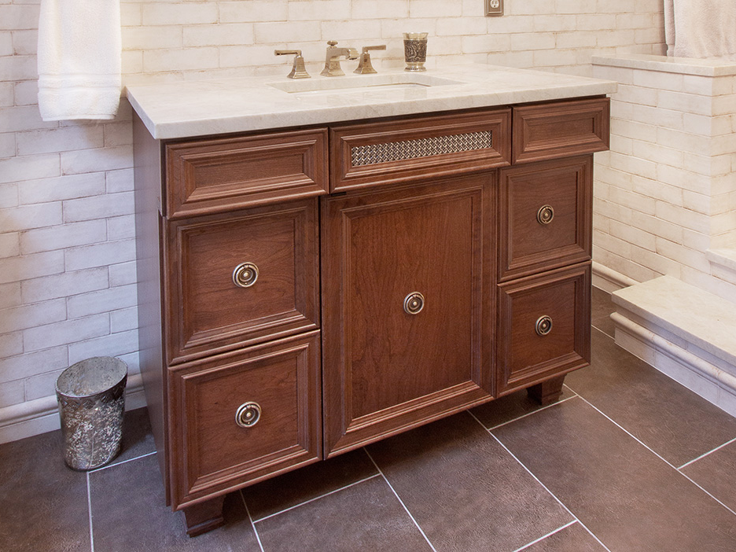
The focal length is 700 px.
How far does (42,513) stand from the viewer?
183 cm

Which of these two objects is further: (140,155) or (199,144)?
(140,155)

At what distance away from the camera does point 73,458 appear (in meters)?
1.99

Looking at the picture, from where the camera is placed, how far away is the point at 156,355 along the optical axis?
176 centimetres

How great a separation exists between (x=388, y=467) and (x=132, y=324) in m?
0.91

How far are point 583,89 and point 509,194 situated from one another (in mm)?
349

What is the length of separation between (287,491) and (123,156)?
1.07 metres

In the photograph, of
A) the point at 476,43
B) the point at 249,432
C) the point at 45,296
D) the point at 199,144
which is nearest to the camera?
the point at 199,144

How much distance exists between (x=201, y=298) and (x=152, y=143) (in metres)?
0.37

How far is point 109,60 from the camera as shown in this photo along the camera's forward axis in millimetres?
1841

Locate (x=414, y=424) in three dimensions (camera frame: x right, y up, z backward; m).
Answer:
(0.13, -0.42, -1.97)

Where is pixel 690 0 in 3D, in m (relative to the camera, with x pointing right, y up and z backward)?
(1.31, 1.12, -2.85)

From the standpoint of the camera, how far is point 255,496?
1902 mm

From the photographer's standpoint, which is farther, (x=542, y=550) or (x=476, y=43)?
(x=476, y=43)

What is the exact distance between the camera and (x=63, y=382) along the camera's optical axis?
2043mm

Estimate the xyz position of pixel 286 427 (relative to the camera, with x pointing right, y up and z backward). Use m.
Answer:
(-0.21, -0.38, -1.78)

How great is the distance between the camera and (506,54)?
2.65 meters

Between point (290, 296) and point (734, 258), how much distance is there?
1.71 meters

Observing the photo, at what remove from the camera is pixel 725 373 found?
2240 millimetres

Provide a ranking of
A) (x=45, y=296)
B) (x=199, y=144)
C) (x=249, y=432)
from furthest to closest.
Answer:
(x=45, y=296)
(x=249, y=432)
(x=199, y=144)

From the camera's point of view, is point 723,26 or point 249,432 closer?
point 249,432

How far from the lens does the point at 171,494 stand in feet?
5.47

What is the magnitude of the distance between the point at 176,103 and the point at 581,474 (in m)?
1.46
